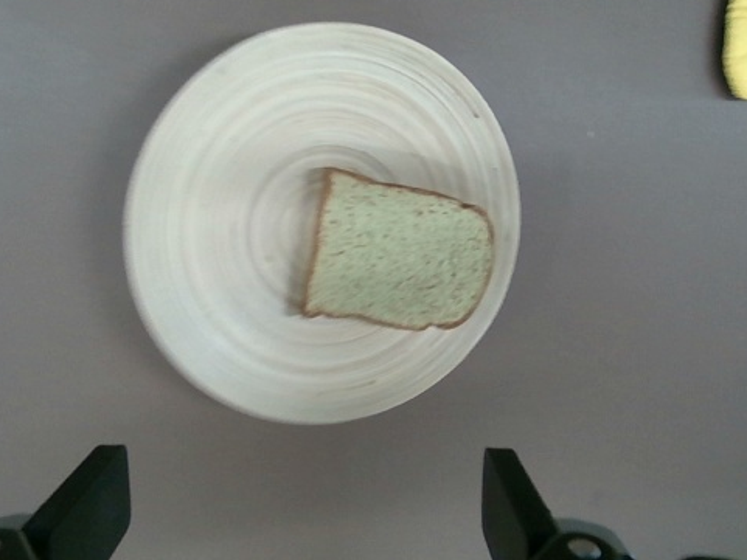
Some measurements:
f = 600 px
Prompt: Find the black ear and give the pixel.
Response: no black ear visible

